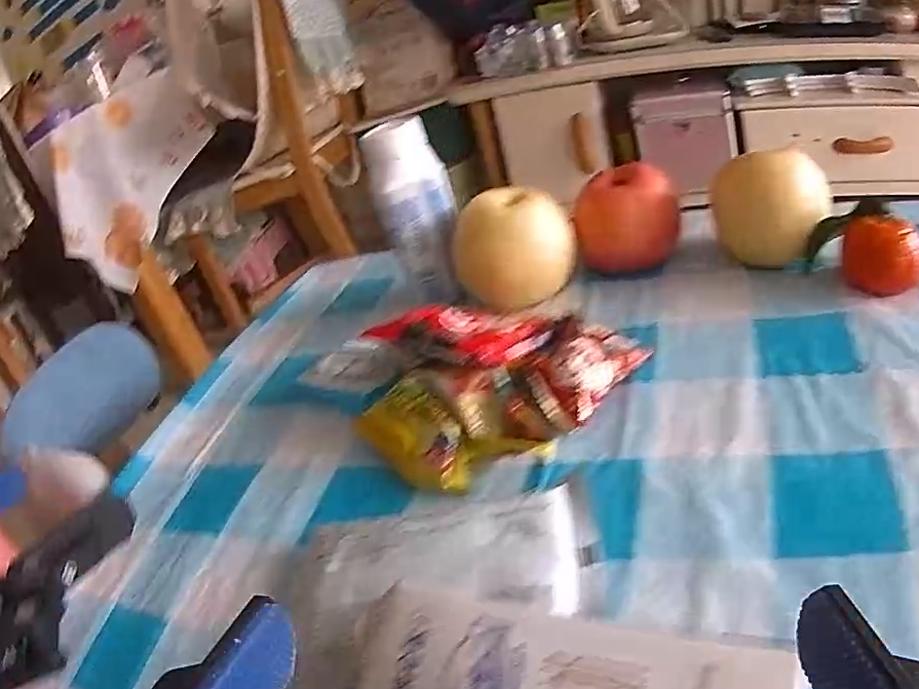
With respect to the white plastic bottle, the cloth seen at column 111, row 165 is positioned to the left in the frame.
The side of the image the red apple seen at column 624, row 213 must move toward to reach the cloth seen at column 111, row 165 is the left.
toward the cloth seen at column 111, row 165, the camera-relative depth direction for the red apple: farther
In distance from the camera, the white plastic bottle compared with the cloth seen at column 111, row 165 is closer.
